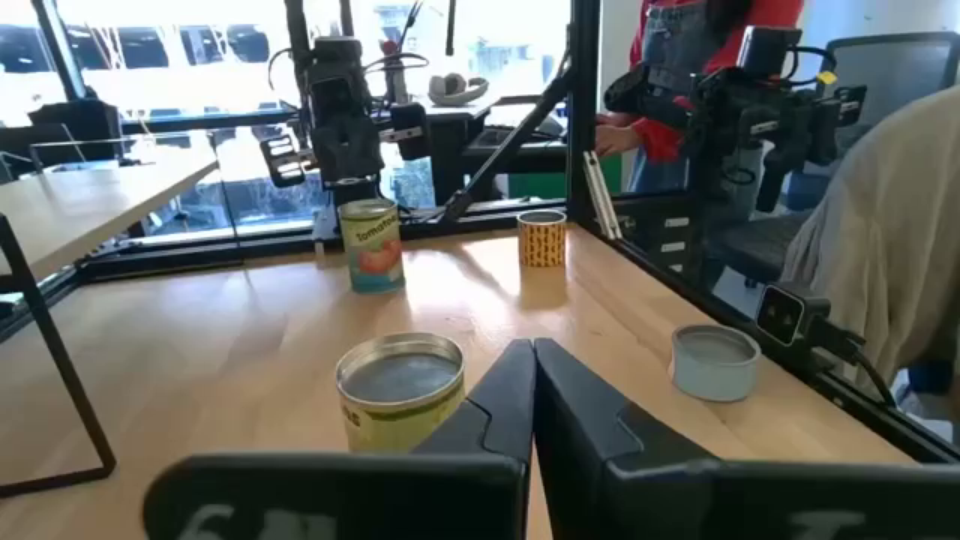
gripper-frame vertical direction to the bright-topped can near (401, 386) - Down.
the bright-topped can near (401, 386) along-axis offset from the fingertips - 11 centimetres.
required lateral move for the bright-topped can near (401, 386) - Left.
